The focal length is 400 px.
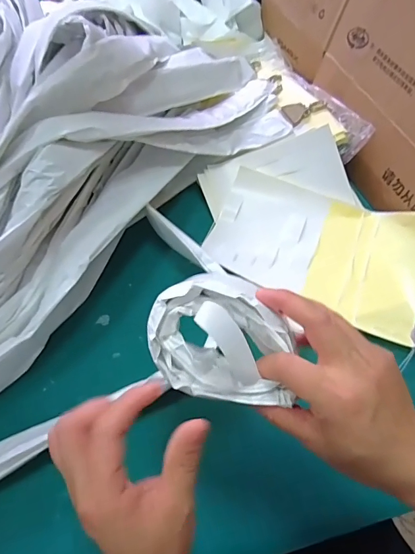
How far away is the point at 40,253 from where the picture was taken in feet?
1.483

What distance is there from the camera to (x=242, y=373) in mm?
250

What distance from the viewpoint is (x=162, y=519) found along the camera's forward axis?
21.8 cm

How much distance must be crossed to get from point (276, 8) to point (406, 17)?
29.6cm

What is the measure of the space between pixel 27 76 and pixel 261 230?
36.3 cm

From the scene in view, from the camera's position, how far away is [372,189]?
0.570m

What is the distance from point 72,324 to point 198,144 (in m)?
0.308

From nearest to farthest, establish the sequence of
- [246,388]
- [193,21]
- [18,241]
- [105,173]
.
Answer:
[246,388] → [18,241] → [105,173] → [193,21]

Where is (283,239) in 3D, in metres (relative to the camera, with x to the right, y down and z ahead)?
(0.103, -0.051, 0.541)

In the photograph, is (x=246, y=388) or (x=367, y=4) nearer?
(x=246, y=388)

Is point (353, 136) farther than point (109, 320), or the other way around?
point (353, 136)

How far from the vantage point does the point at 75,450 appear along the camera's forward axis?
0.743ft

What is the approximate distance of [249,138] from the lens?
1.964ft

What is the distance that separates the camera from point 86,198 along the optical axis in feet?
1.644

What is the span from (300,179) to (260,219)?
0.087 metres

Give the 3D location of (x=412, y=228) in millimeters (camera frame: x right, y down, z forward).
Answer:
(265, -63, 514)

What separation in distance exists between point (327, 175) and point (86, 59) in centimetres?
34.6

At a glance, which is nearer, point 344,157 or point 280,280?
point 280,280

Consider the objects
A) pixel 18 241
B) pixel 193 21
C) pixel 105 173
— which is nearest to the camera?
pixel 18 241

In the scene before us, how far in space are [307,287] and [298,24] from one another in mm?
473

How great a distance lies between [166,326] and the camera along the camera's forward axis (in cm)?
27.2

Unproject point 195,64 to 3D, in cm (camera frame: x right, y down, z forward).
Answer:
(-1.9, -33.0, 62.1)

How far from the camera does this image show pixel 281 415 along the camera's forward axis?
263mm
